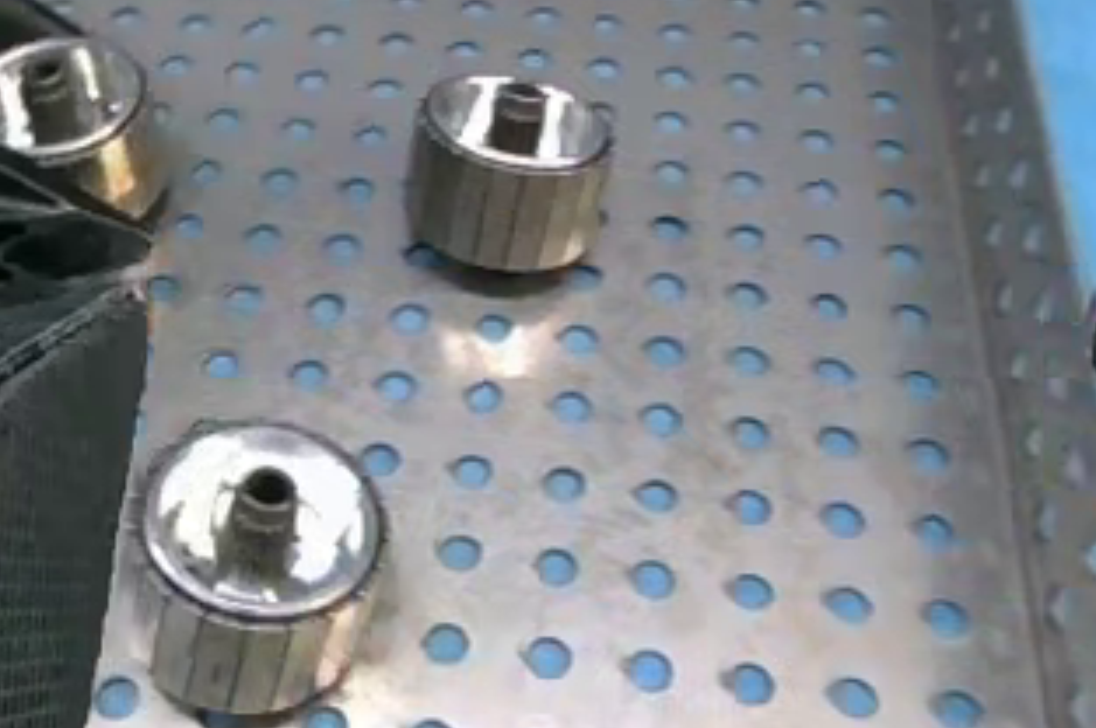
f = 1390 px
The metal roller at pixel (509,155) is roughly 34 millimeters across.
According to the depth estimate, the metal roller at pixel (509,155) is 228 millimeters from the camera.
